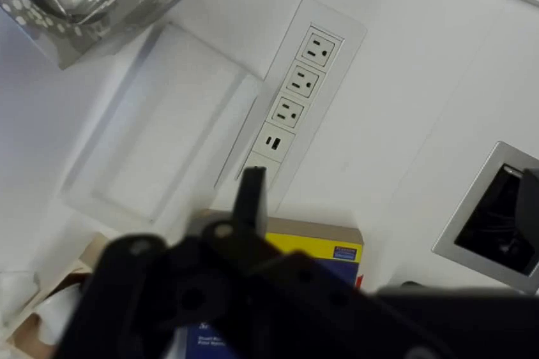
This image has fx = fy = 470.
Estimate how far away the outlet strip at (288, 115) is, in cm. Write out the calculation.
True size ~ 7.6 cm
Edges: (256, 99), (316, 130)
Size in the image = sqrt((316 - 256)**2 + (130 - 99)**2) = 68 px
Distance = focal length * true size / size in the image = 470 * 7.6 / 68 = 52.5 cm
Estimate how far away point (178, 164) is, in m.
0.522
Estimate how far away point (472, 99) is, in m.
0.532
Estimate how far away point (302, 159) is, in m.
0.536
